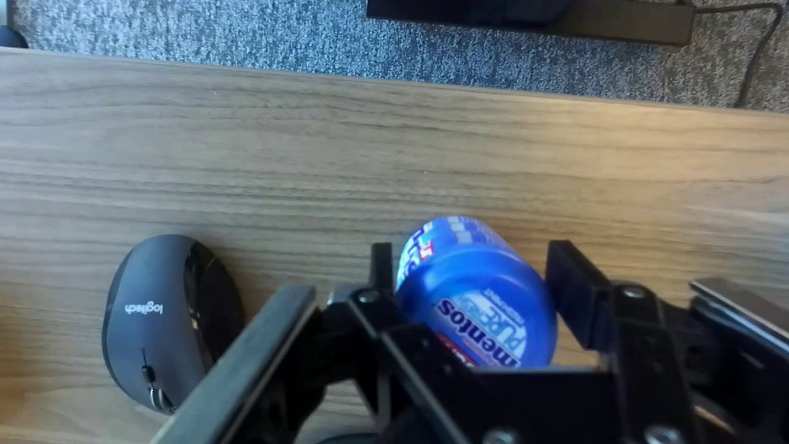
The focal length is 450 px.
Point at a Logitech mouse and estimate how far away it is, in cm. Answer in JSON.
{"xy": [174, 315], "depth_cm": 22.3}
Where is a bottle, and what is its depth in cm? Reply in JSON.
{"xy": [472, 291], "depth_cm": 13.9}
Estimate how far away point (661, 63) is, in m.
0.909
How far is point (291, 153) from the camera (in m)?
0.244
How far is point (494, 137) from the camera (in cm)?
23.6
